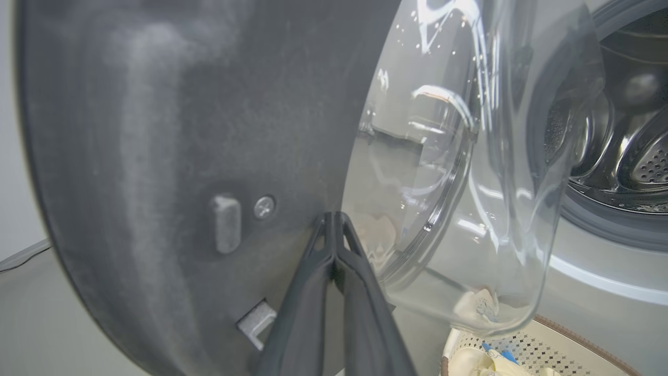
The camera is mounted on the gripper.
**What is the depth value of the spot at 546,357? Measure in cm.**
Approximately 42.9cm

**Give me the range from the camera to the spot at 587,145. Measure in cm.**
Approximately 36.2cm

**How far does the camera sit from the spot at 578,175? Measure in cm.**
Approximately 37.7cm

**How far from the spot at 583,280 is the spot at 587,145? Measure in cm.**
Approximately 21.1cm

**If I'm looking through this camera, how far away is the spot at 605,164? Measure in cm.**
Approximately 35.4cm

